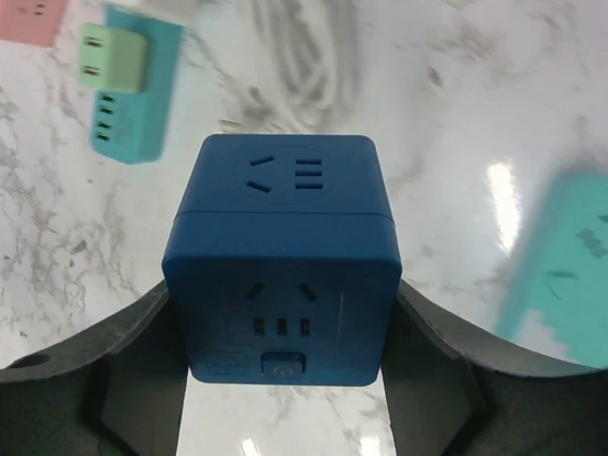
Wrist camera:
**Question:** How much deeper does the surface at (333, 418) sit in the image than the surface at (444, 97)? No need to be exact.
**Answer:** around 0.09m

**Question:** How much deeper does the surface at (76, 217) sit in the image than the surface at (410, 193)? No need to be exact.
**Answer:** around 0.10m

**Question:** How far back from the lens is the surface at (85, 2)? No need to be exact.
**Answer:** around 0.35m

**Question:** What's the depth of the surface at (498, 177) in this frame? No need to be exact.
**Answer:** around 0.29m

